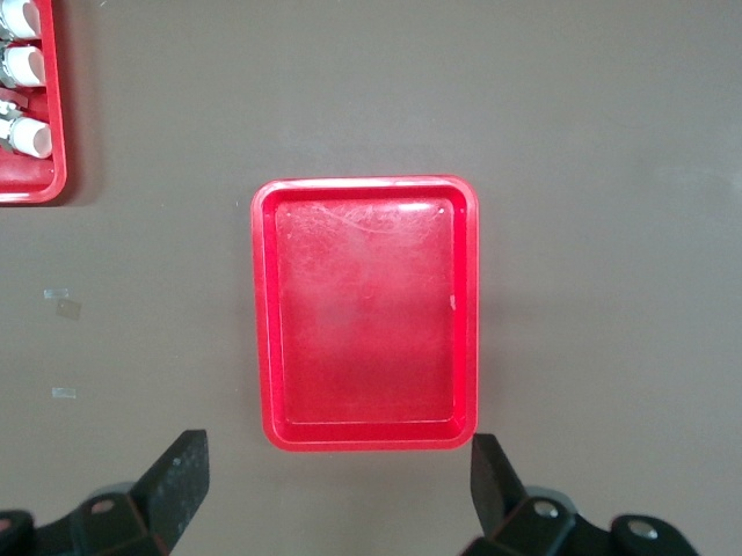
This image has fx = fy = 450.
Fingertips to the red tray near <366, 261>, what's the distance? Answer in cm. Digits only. 40.2
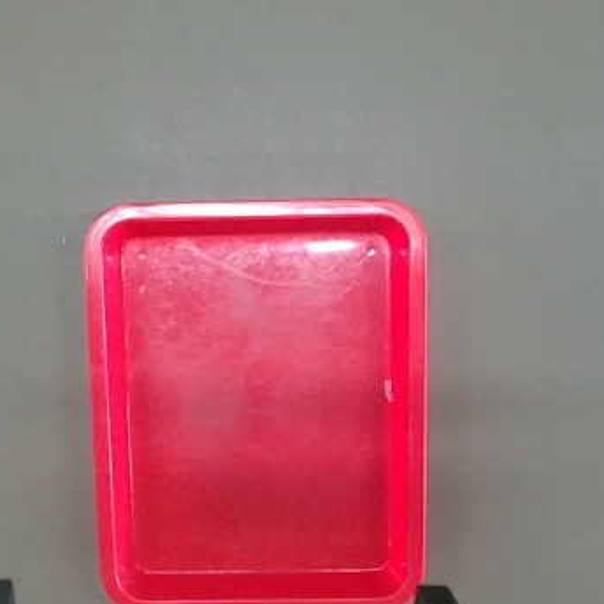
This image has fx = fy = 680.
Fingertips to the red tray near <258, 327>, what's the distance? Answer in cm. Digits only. 40.4
